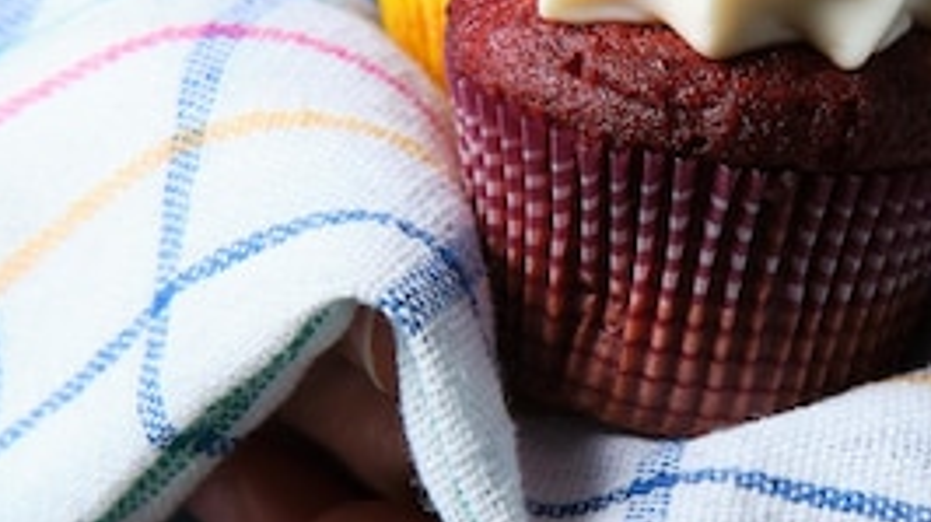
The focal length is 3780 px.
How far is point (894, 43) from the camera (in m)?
0.468
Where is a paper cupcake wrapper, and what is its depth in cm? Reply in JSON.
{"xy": [694, 275], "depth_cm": 47.2}
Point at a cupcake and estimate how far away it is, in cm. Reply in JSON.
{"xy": [712, 96], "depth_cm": 45.9}
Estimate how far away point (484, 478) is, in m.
0.445
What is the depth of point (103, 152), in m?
0.482
